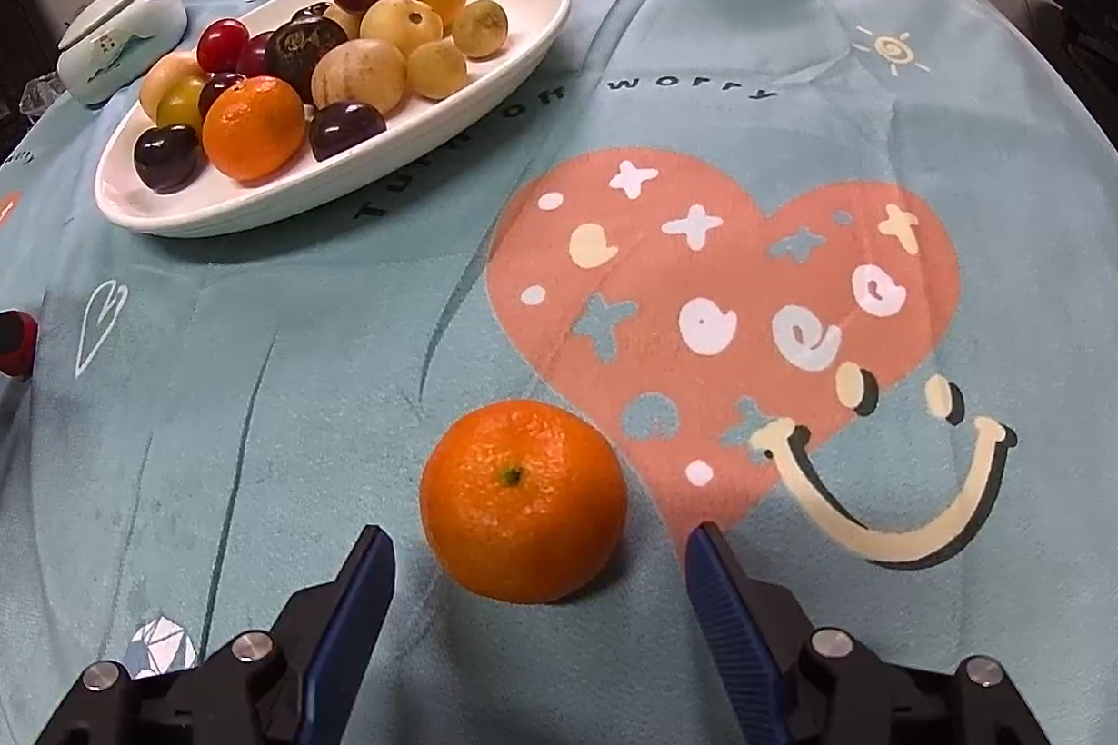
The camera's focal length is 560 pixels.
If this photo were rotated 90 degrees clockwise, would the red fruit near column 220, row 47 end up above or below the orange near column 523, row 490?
above
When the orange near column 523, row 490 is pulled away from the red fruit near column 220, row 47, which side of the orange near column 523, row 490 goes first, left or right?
right
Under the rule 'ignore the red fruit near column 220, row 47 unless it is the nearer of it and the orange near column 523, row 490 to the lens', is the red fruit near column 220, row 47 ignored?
yes
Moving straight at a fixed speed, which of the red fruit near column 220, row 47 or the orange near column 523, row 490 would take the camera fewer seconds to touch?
the orange
